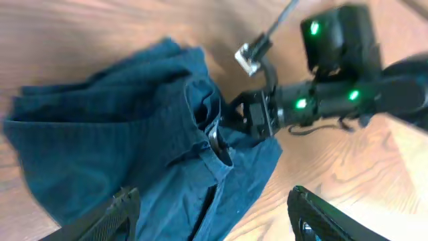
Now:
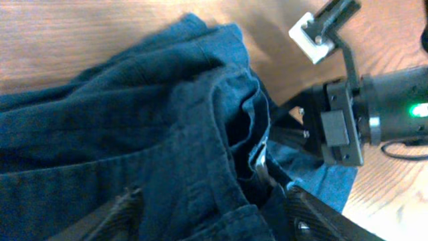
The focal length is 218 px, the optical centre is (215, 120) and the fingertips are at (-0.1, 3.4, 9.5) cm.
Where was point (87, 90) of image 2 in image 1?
[101, 85]
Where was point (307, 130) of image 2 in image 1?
[245, 119]
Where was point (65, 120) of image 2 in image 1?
[86, 102]
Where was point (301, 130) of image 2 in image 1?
[240, 118]
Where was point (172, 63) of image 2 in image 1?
[157, 71]
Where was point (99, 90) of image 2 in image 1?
[109, 85]
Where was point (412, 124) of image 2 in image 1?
[299, 113]
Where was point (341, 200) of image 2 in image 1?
[269, 169]
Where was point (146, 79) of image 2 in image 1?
[140, 80]
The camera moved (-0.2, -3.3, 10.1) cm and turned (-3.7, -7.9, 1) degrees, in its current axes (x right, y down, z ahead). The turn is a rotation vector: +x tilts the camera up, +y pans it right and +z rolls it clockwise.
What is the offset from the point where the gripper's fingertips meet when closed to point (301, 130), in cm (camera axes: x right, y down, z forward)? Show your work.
Same point in image 1: (240, 118)
Lens distortion: small
Corrected for the turn = (240, 118) rotated by (3.7, 7.9, -1) degrees = (271, 103)
Parallax in x = 271 - 301 = -30 px
Pixels from centre = 271 - 215 = 56 px
Depth = (focal length * move right - pixels from centre * move ahead) / parallax = (218 * (-0.2) - 56 * 10.1) / (-30) = (-43.6 - 565.6) / (-30) = -609.2 / (-30) = 20.3 cm
Right of the camera = (x - centre x) * depth / focal length = (301 - 215) * 20.3 / 218 = 8.0 cm
Down from the camera = (y - centre y) * depth / focal length = (130 - 120) * 20.3 / 218 = 0.9 cm
From the fingertips = (right, down, depth) - fingertips = (8.0, 0.9, 20.3) - (-0.1, 3.4, 9.5) = (8.1, -2.5, 10.8) cm
Between the fingers? no
